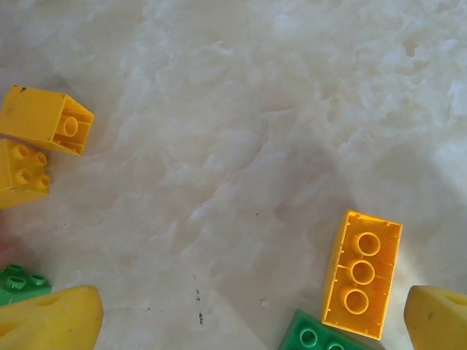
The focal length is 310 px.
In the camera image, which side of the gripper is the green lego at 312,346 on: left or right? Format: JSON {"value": "right"}
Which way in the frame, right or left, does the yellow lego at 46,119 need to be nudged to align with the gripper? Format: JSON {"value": "right"}
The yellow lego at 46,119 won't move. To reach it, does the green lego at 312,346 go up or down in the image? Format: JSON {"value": "up"}
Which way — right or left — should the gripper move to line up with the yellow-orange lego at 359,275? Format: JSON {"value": "right"}
